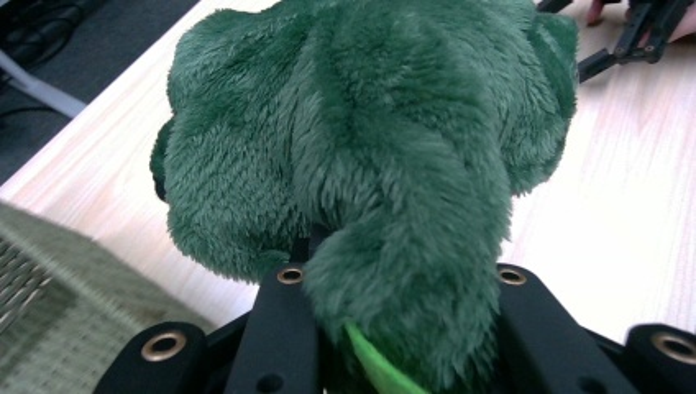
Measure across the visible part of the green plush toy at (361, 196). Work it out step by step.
True size ≈ 8.7 cm
Edge pixels: (166, 196), (511, 196)
Size in pixels = 511 - 166 = 345 px
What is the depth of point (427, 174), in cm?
7.1
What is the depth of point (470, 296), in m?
0.065
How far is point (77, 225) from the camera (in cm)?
33.3
